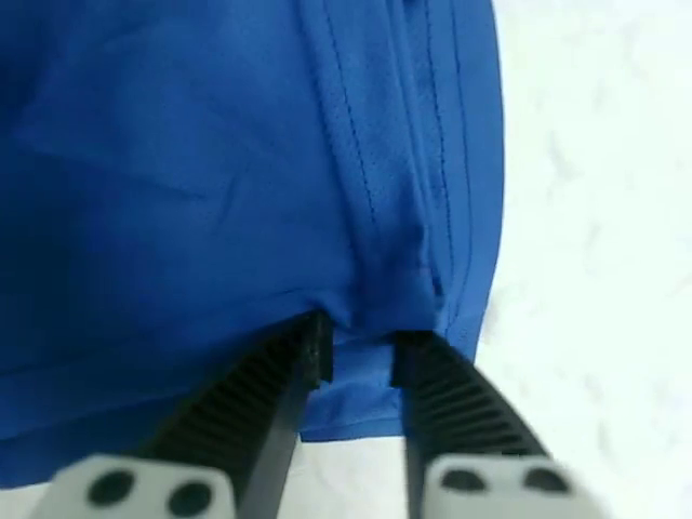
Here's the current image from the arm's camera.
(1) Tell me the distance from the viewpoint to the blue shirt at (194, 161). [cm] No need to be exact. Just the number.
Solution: 13
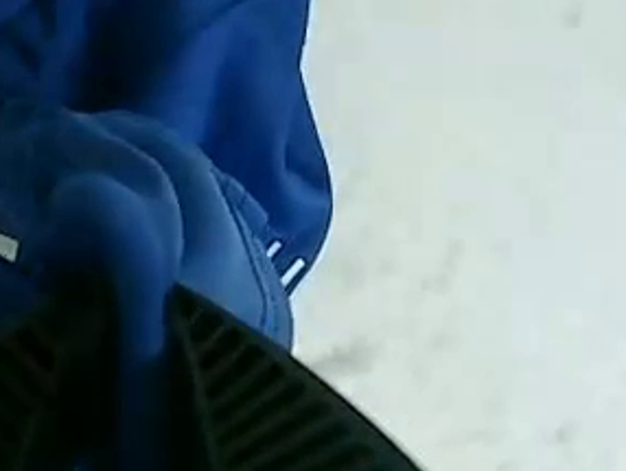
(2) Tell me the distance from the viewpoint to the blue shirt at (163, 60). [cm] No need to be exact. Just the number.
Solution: 26
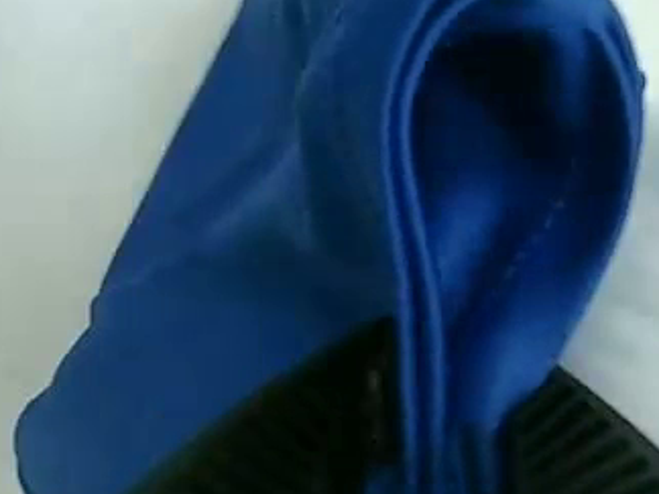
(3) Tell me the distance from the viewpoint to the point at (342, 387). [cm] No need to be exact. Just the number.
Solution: 12
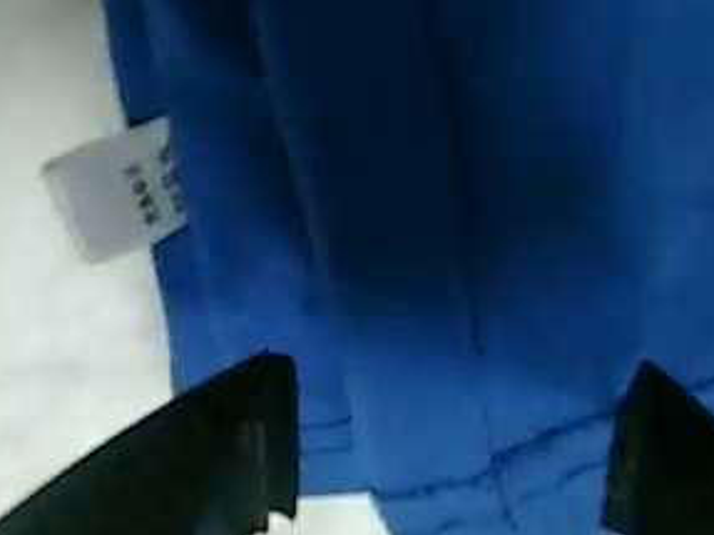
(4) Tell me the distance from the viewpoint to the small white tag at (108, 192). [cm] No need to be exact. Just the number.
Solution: 14
